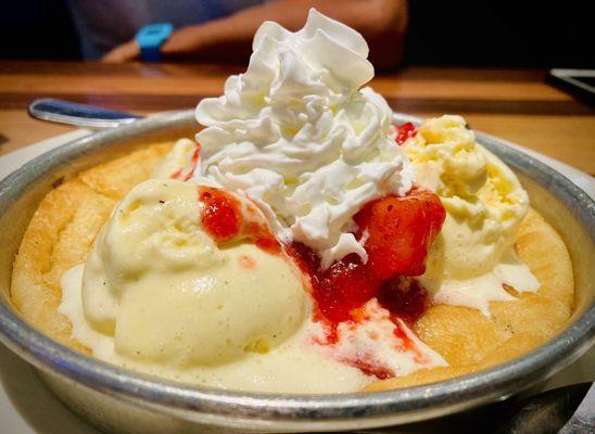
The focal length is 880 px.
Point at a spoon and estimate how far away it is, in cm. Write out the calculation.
Position in the image: (78, 114)
Edge pixels: (28, 107), (139, 118)
Size in the image = √((139 - 28)² + (118 - 107)²) = 112 px
Real size ≈ 4.7 cm
Distance from the camera = focal length × real size / size in the image = 880 × 4.7 / 112 = 36.9 cm
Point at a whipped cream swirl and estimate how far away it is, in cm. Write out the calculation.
Position in the image: (304, 136)
Edge pixels: (276, 23), (332, 262)
Size in the image = √((332 - 276)² + (262 - 23)²) = 245 px
Real size ≈ 7.1 cm
Distance from the camera = focal length × real size / size in the image = 880 × 7.1 / 245 = 25.5 cm
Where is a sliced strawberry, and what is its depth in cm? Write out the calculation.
Position in the image: (400, 232)
Edge pixels: (372, 271), (428, 191)
Size in the image = √((428 - 372)² + (271 - 191)²) = 98 px
Real size ≈ 2.7 cm
Distance from the camera = focal length × real size / size in the image = 880 × 2.7 / 98 = 24.2 cm
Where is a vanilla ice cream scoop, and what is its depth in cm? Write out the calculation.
Position in the image: (185, 283)
Edge pixels: (93, 246), (295, 329)
Size in the image = √((295 - 93)² + (329 - 246)²) = 218 px
Real size ≈ 5.7 cm
Distance from the camera = focal length × real size / size in the image = 880 × 5.7 / 218 = 23.0 cm
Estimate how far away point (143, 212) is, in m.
0.234
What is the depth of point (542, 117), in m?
0.448
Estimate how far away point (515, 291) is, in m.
0.267
